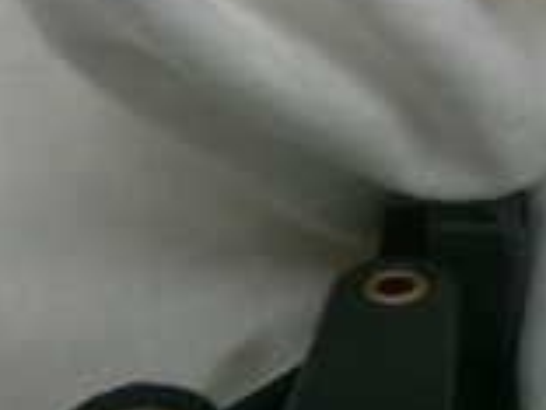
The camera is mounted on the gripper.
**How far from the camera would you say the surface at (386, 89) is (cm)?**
8.7 centimeters

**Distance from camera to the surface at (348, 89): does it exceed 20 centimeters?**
No

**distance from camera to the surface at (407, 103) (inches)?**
3.4 inches

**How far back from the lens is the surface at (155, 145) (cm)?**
15.4 centimeters

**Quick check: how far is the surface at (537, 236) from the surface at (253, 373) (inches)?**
2.1 inches

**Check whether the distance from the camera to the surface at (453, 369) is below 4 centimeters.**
No

